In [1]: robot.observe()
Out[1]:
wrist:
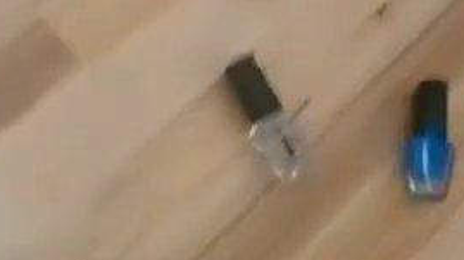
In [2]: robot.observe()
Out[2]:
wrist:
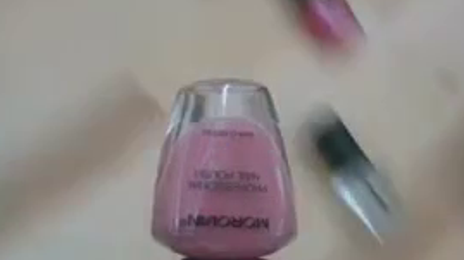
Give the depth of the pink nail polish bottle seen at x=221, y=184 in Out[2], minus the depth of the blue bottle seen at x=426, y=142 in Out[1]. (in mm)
-178 millimetres

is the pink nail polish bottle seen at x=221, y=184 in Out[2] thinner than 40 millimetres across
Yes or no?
Yes

